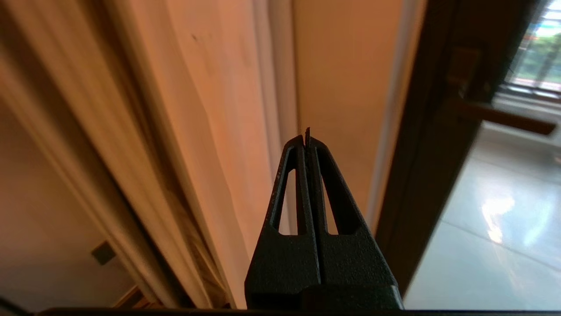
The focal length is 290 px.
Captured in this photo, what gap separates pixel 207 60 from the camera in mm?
329

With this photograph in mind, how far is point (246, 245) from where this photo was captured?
0.599 m

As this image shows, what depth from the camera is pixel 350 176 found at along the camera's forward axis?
564 mm

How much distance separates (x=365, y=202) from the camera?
22.92 inches

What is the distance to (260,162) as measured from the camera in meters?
0.443

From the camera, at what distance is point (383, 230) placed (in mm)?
737

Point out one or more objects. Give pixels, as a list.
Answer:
- thicker beige-tan drape [184, 132]

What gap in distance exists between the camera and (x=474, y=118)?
0.420 m
